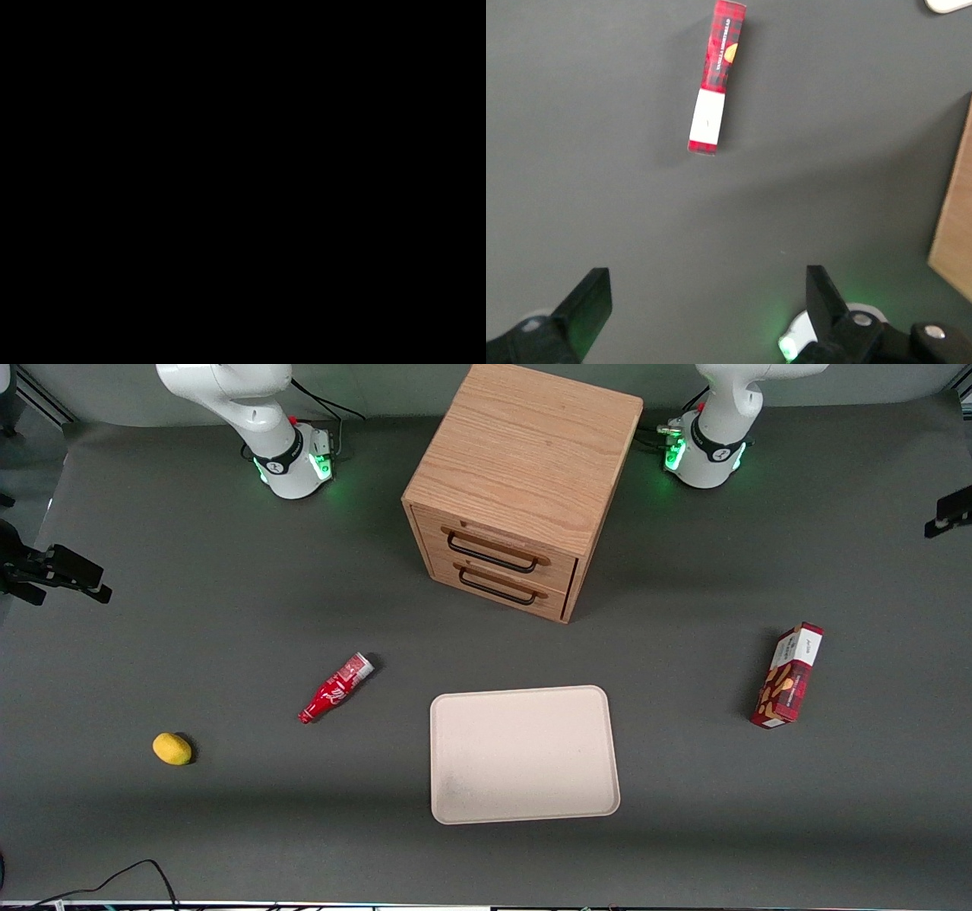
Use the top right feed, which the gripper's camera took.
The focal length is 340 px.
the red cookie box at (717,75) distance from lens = 45.9 centimetres
